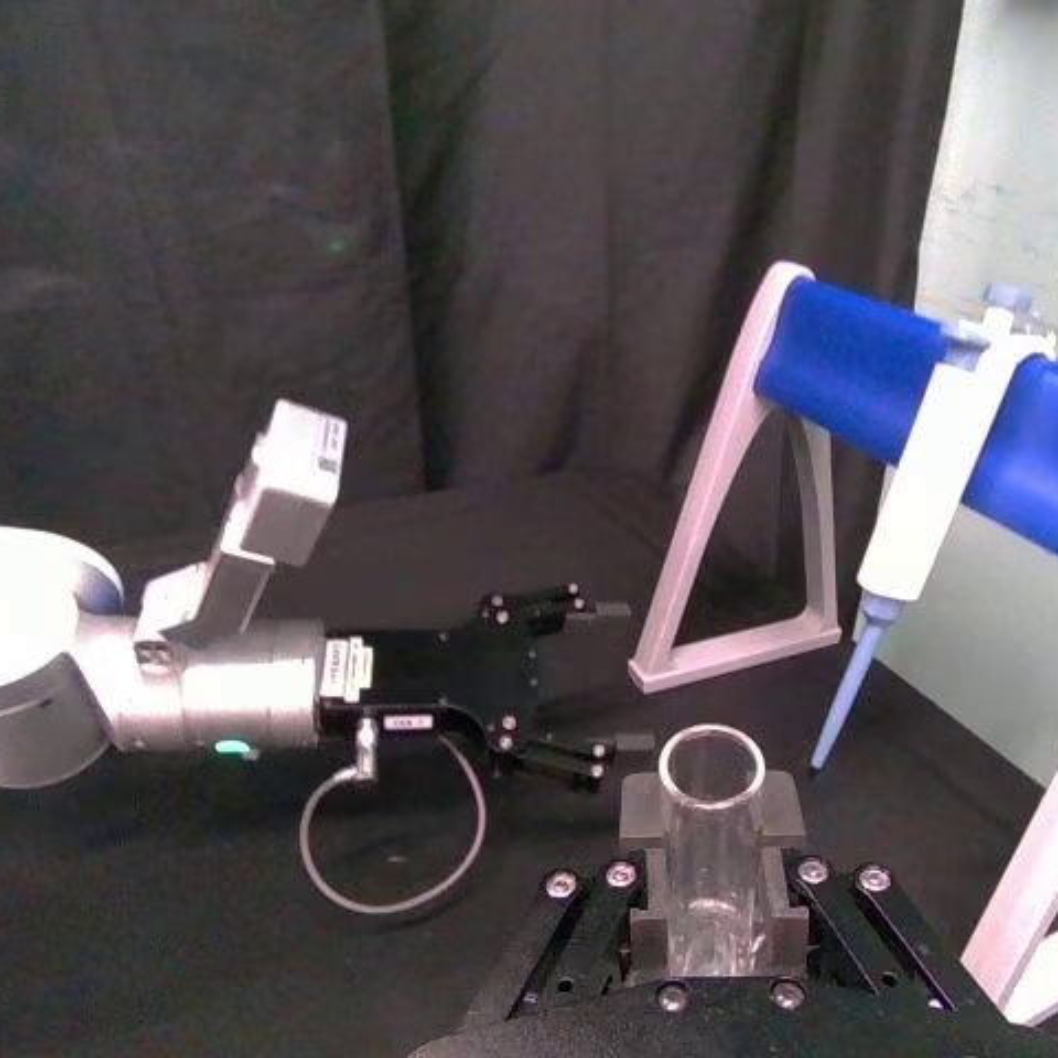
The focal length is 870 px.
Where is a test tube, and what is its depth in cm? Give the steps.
Pixel: (710, 761)
Endpoints: (666, 850), (759, 850)
Apparent size = 759 - 666 = 93 px
True size ~ 1.5 cm
Depth = focal length * true size / apparent size = 870 * 1.5 / 93 = 14.0 cm
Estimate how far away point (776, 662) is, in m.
0.620
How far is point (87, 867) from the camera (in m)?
0.425
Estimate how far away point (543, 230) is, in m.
0.761
